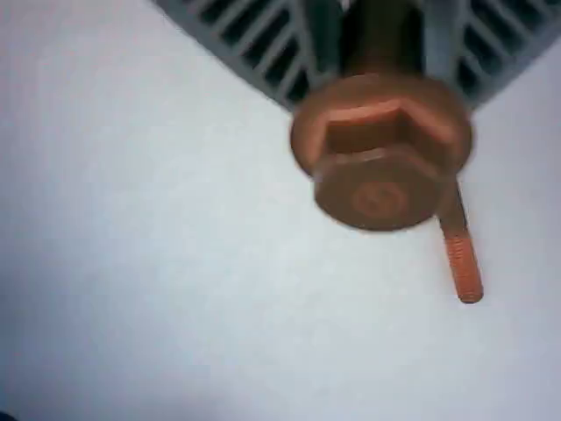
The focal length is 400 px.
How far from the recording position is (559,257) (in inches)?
10.93

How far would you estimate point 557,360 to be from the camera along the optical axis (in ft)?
0.87

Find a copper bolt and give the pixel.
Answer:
(379,162)
